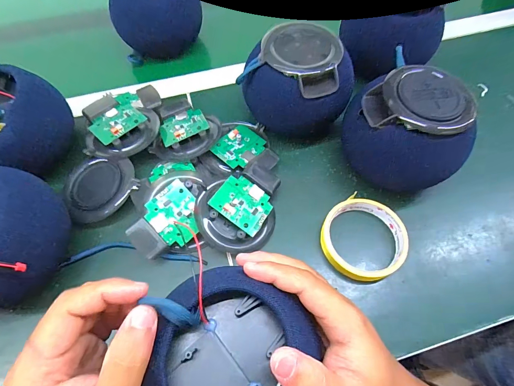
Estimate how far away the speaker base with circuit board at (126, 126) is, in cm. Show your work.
Edges: (83, 116), (159, 116)
Real size ≈ 9.8 cm
Size in pixels = 159 - 83 = 76 px
Focal length ≈ 310 px
Depth = focal length * real size / size in pixels = 310 * 9.8 / 76 = 40.0 cm
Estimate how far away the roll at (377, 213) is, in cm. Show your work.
Edges: (333, 207), (396, 270)
Real size ≈ 9.7 cm
Size in pixels = sqrt((396 - 333)^2 + (270 - 207)^2) = 89 px
Depth = focal length * real size / size in pixels = 310 * 9.7 / 89 = 33.8 cm
